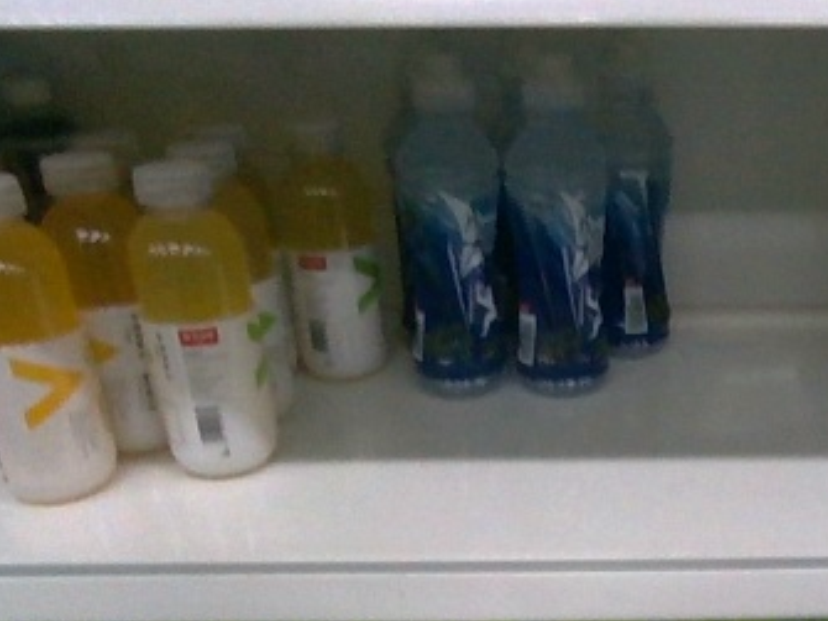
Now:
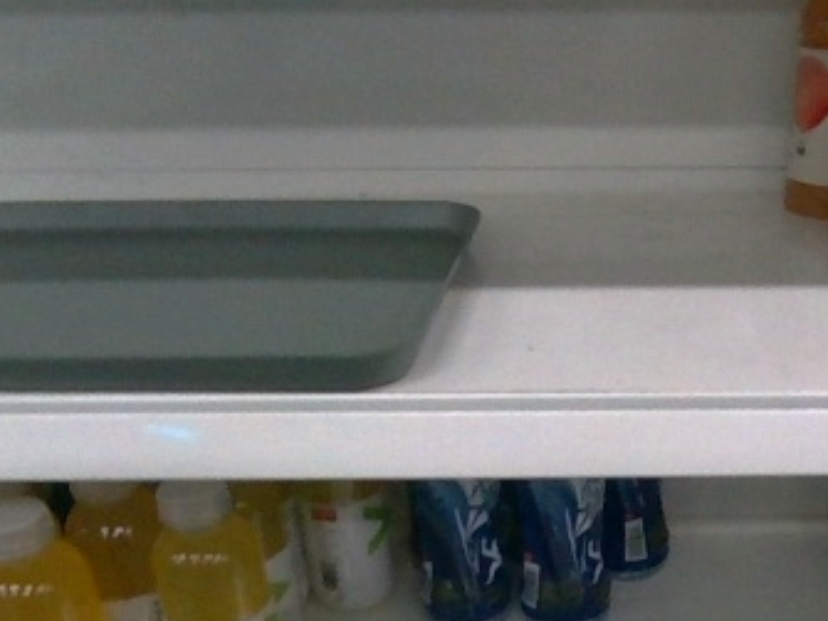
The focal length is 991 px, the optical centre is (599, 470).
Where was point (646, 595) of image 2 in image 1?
[646, 369]
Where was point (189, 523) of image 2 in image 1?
[167, 202]
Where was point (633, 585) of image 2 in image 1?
[633, 361]
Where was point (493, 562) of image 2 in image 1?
[487, 313]
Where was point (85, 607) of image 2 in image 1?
[58, 296]
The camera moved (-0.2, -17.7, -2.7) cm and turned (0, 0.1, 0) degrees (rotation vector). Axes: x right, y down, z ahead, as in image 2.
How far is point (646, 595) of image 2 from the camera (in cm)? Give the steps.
In image 1: (646, 369)
Lens distortion: small
With the camera's turn undone = (646, 369) rotated by (0, -0.1, 0) degrees = (644, 369)
Shift in y = 369 - 595 = -226 px
Pixels from centre = 369 - 470 = -101 px
Depth = (focal length * move down - pixels from centre * move ahead) / shift = (991 * (-17.7) - (-101) * (-2.7)) / (-226) = (-17540.7 - 272.7) / (-226) = -17813.4 / (-226) = 78.8 cm
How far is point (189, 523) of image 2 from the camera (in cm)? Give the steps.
In image 1: (167, 202)
Lens distortion: small
With the camera's turn undone = (167, 202) rotated by (0, -0.1, 0) degrees = (165, 202)
Shift in y = 202 - 523 = -321 px
Pixels from centre = 202 - 470 = -268 px
Depth = (focal length * move down - pixels from centre * move ahead) / shift = (991 * (-17.7) - (-268) * (-2.7)) / (-321) = (-17540.7 - 723.6) / (-321) = -18264.3 / (-321) = 56.9 cm
